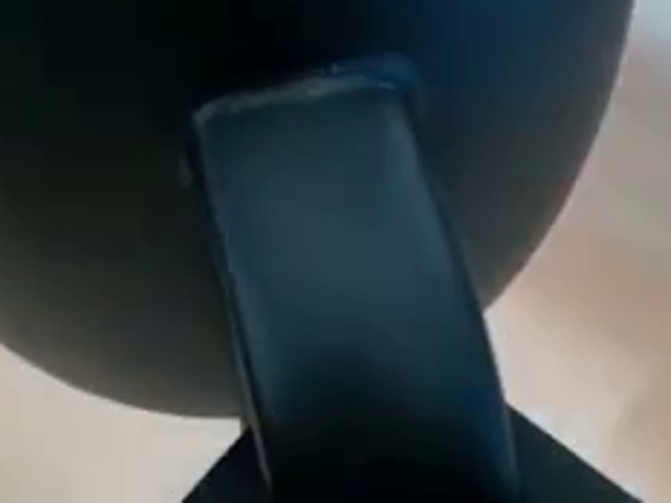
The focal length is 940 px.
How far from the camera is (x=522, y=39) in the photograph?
0.089m

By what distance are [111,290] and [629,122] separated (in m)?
0.316

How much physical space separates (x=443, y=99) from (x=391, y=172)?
16 millimetres

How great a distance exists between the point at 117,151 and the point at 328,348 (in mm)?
27

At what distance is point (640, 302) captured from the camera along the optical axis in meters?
0.330

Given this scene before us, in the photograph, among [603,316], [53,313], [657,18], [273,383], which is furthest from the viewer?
[657,18]

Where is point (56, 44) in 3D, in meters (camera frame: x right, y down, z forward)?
(-0.023, -0.017, 0.076)

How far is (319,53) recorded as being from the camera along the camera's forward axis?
7.8cm

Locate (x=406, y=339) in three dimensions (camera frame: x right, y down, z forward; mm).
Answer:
(5, 7, 70)

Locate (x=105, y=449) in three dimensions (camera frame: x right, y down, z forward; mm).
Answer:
(-75, 65, 299)

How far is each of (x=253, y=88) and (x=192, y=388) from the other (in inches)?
1.68

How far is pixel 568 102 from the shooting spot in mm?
104

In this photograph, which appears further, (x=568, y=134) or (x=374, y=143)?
(x=568, y=134)

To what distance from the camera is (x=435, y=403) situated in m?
0.069

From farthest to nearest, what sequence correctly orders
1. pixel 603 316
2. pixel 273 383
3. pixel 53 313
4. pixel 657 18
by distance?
pixel 657 18, pixel 603 316, pixel 53 313, pixel 273 383

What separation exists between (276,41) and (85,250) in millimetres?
30

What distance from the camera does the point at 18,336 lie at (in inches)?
4.28

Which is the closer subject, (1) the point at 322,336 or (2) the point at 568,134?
(1) the point at 322,336

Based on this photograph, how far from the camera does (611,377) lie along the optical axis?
313 mm

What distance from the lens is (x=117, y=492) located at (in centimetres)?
29.1

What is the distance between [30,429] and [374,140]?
0.260 m

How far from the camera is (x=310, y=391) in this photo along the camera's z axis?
6.9 centimetres
